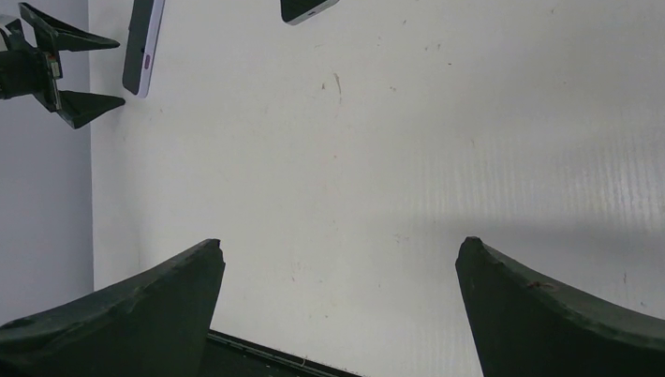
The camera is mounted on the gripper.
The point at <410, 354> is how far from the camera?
27.9 centimetres
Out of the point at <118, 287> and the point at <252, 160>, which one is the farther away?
the point at <252, 160>
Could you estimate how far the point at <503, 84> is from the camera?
23.9 centimetres
